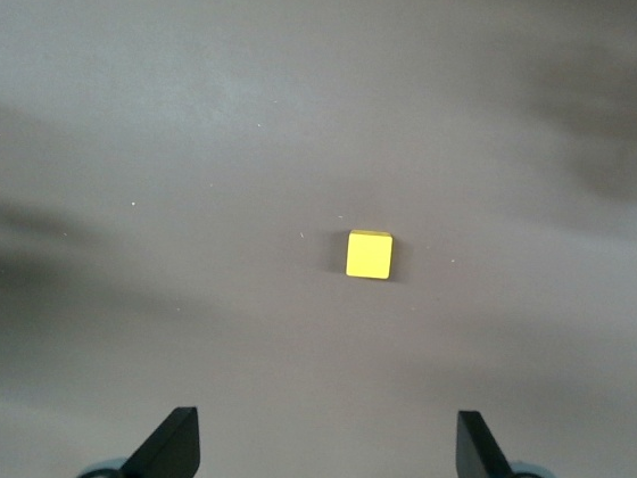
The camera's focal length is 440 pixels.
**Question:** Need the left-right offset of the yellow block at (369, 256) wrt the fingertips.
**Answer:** 23mm right

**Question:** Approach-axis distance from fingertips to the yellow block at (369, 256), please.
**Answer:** 353mm

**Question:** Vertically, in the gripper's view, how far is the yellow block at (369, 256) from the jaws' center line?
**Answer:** 25mm up

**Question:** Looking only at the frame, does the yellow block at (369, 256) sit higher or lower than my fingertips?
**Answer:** higher

